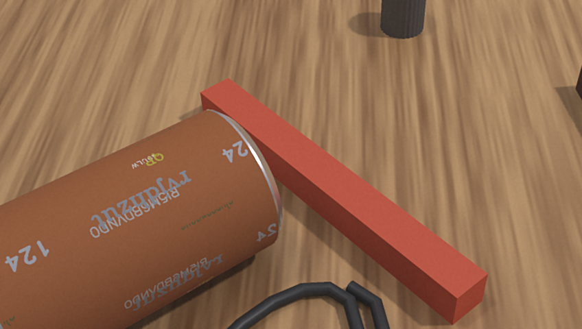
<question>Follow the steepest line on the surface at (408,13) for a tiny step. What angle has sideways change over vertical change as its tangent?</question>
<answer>1°</answer>
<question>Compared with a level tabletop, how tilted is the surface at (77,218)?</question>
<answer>19°</answer>
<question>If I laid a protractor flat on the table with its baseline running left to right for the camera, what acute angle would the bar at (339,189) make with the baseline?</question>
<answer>50°</answer>
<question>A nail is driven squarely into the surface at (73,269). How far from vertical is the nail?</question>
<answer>48°</answer>
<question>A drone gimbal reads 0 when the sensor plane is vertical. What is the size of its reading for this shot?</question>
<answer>44°</answer>
